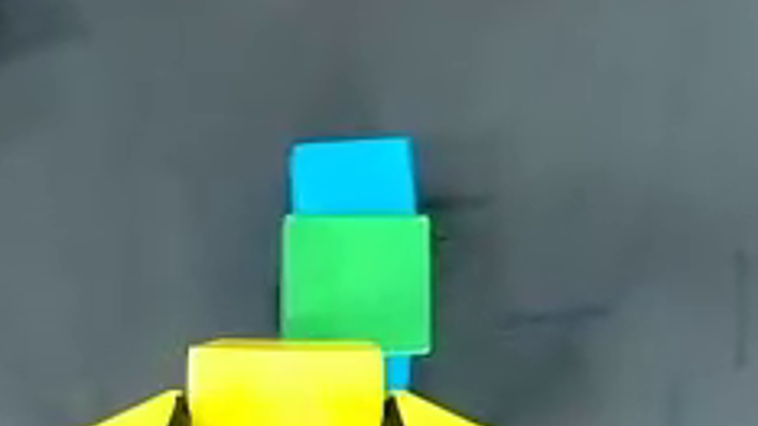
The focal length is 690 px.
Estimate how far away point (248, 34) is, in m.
0.210
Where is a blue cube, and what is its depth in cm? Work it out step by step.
Location: (349, 177)
Opposite edges: (291, 177), (414, 177)
Size in pixels = 414 - 291 = 123 px
Actual size: about 3.1 cm
Distance from the camera = focal length * actual size / size in pixels = 690 * 3.1 / 123 = 17.4 cm
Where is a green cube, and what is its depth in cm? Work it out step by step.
Location: (359, 274)
Opposite edges: (281, 284), (427, 284)
Size in pixels = 427 - 281 = 146 px
Actual size: about 3.0 cm
Distance from the camera = focal length * actual size / size in pixels = 690 * 3.0 / 146 = 14.2 cm
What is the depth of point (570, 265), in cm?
20.4
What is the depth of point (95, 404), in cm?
18.3
